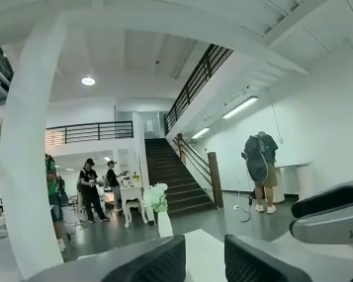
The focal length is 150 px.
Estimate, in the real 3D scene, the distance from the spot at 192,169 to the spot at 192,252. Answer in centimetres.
Best guess: 383.7 centimetres.
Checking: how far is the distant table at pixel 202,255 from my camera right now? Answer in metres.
Roughly 0.568 metres.
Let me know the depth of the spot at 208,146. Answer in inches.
215.7 inches or so.
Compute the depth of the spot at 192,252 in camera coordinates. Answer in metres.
Somewhere near 0.612 metres.
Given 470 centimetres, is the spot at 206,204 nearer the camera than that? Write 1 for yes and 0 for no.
1
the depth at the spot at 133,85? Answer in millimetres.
Looks like 6670 millimetres.
